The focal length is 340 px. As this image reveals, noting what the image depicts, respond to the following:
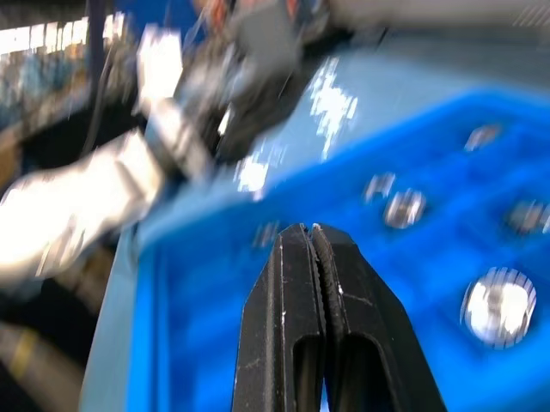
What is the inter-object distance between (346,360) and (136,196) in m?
0.224

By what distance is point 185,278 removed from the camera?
0.268 metres

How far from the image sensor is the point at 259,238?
27.5 cm

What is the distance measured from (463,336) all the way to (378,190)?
0.419ft

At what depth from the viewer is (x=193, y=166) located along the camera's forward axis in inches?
9.81

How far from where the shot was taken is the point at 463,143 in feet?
0.888

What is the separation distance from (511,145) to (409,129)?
3.01 inches

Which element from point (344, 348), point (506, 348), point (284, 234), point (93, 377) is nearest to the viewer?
point (344, 348)

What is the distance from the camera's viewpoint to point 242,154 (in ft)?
0.842

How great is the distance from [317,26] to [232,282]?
808mm

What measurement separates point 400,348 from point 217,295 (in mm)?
196

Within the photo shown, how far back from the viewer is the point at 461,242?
206 mm

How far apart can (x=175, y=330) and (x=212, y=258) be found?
6.9 cm

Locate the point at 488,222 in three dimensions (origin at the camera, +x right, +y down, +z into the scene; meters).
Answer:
(0.139, 0.011, 0.209)

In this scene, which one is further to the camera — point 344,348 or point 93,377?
point 93,377

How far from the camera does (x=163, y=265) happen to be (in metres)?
0.268

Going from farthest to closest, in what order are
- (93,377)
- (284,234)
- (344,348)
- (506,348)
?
(93,377)
(506,348)
(284,234)
(344,348)

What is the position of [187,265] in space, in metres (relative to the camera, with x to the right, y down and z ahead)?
(-0.066, 0.050, 0.279)

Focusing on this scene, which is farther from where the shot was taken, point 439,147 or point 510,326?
point 439,147

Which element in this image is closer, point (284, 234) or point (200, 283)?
point (284, 234)

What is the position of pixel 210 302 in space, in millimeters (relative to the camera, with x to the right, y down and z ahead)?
(-41, 69, 240)

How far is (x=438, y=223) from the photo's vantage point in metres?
0.221

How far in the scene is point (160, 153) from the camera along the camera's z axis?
25.2 centimetres
